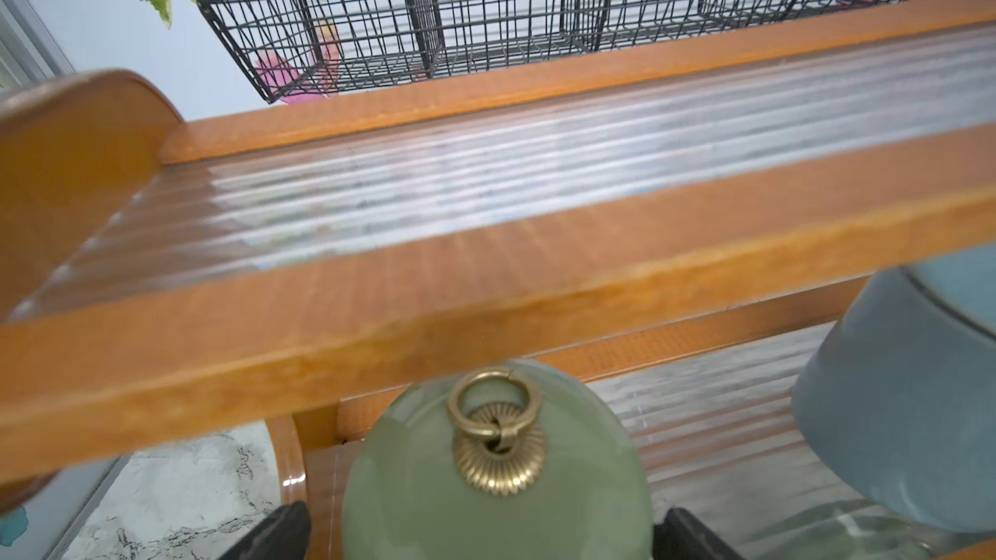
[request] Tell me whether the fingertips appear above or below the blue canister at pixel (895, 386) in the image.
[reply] below
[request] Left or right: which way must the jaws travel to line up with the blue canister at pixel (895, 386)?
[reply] right
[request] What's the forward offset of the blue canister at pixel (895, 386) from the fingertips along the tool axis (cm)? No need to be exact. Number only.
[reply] 4
